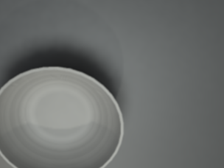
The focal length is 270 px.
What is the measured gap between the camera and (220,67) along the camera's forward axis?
342 millimetres

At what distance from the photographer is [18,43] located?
316mm

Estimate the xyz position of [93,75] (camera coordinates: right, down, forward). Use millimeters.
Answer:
(-24, -10, 337)

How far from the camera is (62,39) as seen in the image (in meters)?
0.32

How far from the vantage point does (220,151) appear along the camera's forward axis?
39.2 centimetres

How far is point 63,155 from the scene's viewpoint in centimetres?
36.4

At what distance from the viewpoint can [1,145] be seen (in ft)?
1.07

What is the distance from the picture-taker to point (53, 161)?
1.181ft

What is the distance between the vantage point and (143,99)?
354 mm

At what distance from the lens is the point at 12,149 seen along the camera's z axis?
33.9 cm
